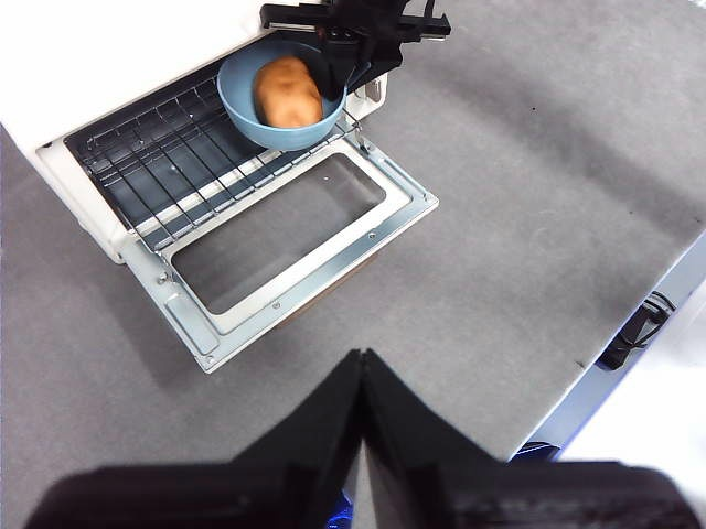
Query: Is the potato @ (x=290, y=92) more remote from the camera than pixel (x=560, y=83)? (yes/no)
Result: No.
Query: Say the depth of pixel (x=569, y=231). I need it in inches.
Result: 22.6 inches.
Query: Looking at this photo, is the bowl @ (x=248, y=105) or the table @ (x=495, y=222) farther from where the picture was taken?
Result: The table.
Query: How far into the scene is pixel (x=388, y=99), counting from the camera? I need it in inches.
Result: 26.3 inches.
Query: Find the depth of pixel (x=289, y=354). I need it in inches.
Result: 19.6 inches.
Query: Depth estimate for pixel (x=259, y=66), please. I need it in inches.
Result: 19.5 inches.
